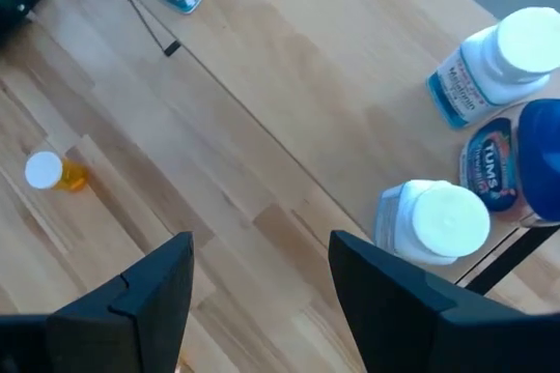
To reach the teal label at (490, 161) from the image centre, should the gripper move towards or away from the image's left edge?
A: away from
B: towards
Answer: A
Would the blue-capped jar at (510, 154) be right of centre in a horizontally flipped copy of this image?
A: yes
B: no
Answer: B
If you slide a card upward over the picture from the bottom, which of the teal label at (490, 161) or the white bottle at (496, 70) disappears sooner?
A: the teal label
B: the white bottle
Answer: A
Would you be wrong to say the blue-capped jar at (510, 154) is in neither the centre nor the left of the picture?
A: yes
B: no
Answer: B
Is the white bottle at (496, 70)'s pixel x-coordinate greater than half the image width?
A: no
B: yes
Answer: B
